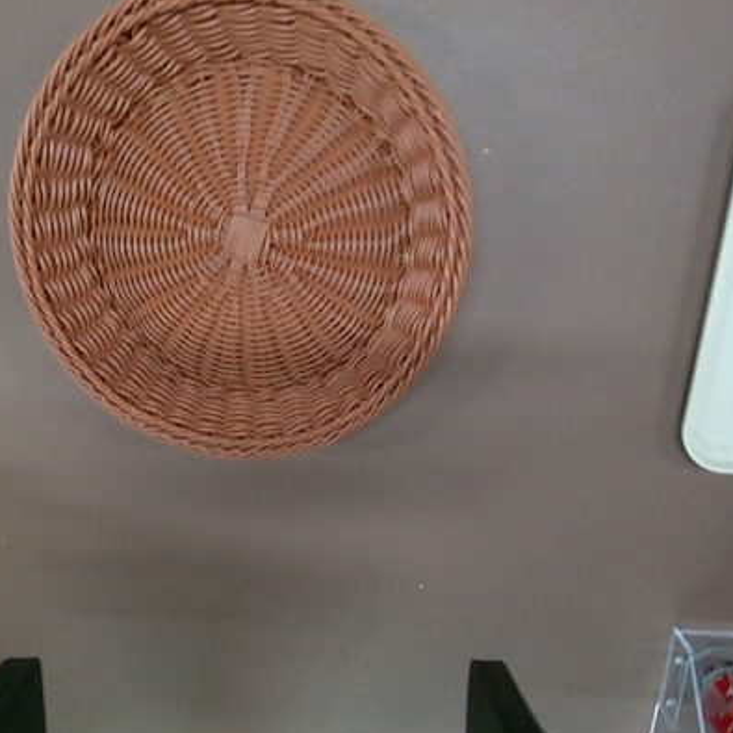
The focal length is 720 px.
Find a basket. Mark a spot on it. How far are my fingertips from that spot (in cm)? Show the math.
Where the fingertips would meet: at (261, 670), depth ≈ 16.3 cm
Basket: at (242, 188), depth ≈ 48.3 cm
Forward = object depth - fingertip depth = 48.3 - 16.3 = 32.0 cm
Right of the fingertips ≈ -3.7 cm
Down from the fingertips ≈ -22.2 cm
Distance = √(forward² + right² + down²) = √(32.0² + (-3.7)² + (-22.2)²) = 39.1 cm
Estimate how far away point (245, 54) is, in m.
0.450
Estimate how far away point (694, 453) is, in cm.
52.1
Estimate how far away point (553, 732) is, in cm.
61.7
